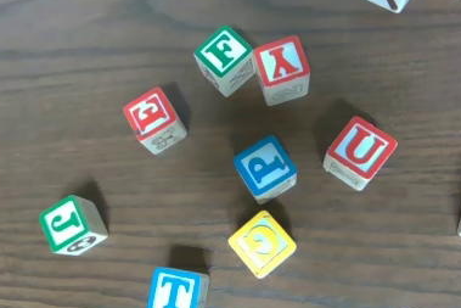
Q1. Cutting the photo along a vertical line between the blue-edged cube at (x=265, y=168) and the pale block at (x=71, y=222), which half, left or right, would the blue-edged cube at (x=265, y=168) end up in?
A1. right

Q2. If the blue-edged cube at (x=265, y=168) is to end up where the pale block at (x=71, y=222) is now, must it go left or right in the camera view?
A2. left

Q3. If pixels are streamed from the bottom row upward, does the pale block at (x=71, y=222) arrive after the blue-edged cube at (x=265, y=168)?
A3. no

